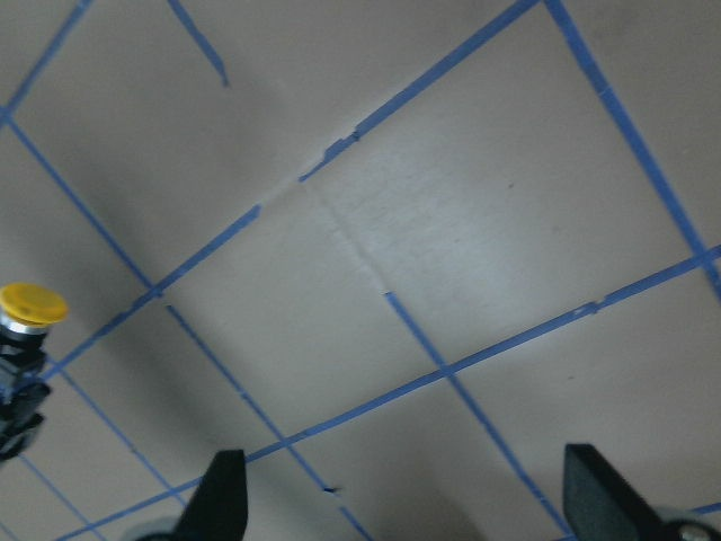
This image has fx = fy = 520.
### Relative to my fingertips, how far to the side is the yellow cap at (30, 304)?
30.5 centimeters left.

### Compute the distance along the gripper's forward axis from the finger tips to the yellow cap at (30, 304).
29.9 centimeters.

